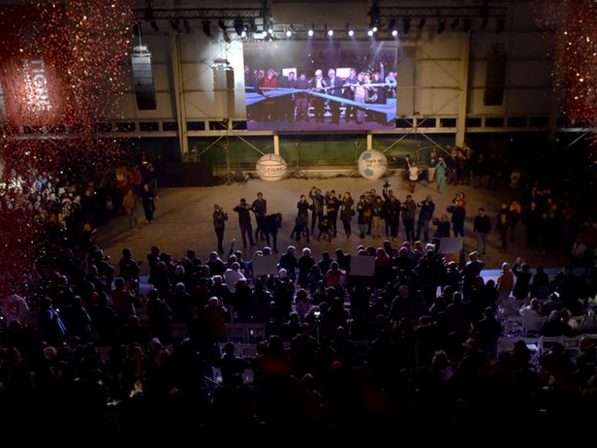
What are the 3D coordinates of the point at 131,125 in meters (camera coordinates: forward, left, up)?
(23.03, 6.60, 3.89)

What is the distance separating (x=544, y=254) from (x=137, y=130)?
53.0 ft

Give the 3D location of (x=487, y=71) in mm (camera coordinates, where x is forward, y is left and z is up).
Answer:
(18824, -6341, 5109)

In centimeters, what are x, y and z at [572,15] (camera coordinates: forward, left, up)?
(2023, -992, 757)

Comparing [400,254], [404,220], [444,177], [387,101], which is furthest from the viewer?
[387,101]

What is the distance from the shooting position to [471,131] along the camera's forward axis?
2260 centimetres

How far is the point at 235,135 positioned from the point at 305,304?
14790 mm

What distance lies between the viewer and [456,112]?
22.5 meters

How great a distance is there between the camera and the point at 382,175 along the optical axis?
2099 centimetres

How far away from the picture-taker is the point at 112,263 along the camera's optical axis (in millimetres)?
14174

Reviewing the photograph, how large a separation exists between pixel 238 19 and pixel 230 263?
12243 mm

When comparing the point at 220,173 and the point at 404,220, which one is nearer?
the point at 404,220

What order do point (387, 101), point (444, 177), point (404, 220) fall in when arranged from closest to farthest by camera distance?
point (404, 220)
point (444, 177)
point (387, 101)

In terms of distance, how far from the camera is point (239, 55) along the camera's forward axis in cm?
2195

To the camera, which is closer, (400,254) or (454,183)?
(400,254)

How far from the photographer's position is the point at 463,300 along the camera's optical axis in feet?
34.2

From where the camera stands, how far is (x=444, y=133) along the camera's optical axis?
22.8 metres

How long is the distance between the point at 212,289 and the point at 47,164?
47.1 ft

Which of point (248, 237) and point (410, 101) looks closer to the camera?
point (248, 237)

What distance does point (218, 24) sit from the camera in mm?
21040

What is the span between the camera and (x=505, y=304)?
1003 centimetres

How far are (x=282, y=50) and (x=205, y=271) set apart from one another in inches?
523

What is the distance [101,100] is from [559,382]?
20515 mm
